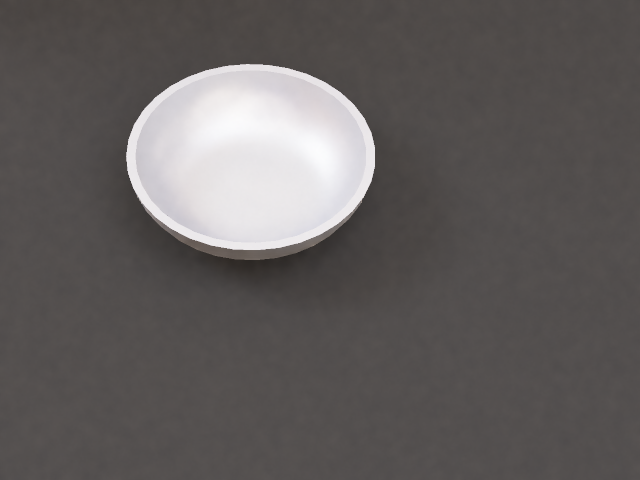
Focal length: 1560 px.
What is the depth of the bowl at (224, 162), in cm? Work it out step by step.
Real size: about 8.2 cm
Edges: (127, 162), (374, 162)
Size in the image = 374 - 127 = 247 px
Distance from the camera = focal length * real size / size in the image = 1560 * 8.2 / 247 = 51.8 cm
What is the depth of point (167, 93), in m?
0.534
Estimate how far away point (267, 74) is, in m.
0.543
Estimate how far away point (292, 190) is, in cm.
53.4
